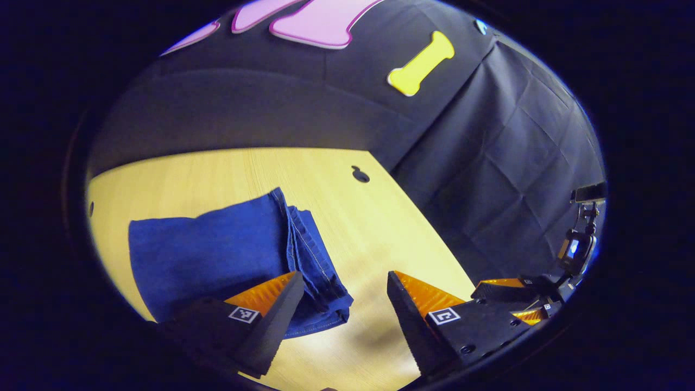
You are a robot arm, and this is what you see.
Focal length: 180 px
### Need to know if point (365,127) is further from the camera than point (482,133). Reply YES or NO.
NO

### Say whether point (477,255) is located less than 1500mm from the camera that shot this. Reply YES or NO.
YES

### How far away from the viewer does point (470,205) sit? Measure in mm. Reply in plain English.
It's 688mm away.

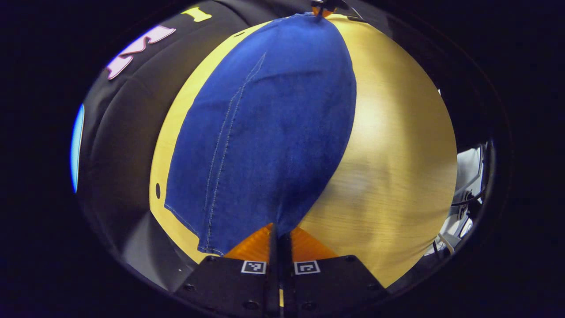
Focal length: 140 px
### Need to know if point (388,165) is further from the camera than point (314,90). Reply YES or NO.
NO

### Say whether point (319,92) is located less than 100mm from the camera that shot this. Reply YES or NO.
NO

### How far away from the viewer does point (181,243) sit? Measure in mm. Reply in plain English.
It's 211mm away.

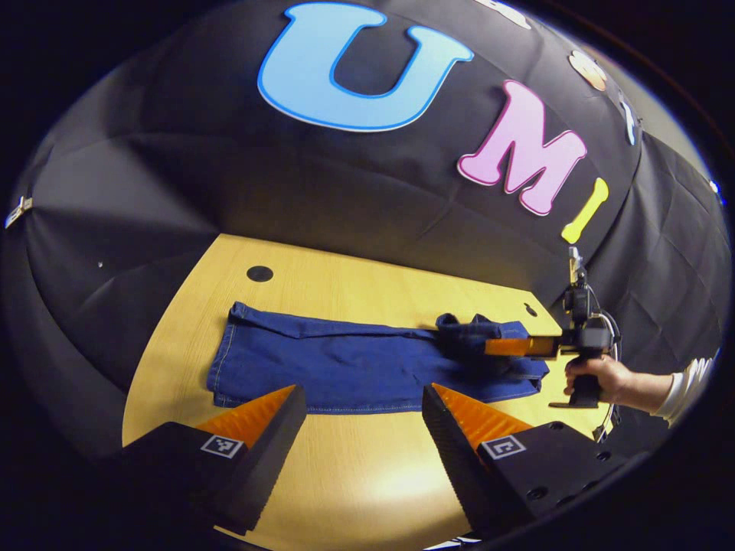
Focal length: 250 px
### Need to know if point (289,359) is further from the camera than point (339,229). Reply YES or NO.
NO

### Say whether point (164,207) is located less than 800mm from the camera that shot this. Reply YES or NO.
YES

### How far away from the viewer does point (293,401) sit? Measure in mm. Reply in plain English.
It's 119mm away.

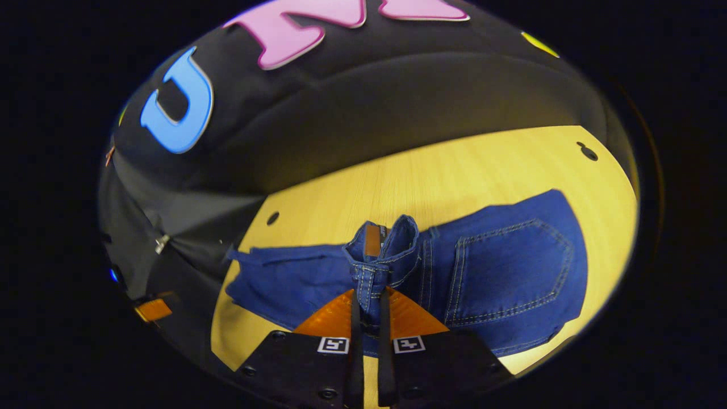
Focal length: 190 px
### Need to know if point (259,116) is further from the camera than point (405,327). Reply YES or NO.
YES

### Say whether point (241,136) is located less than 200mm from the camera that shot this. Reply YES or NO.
NO

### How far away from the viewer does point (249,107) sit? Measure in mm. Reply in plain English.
It's 282mm away.

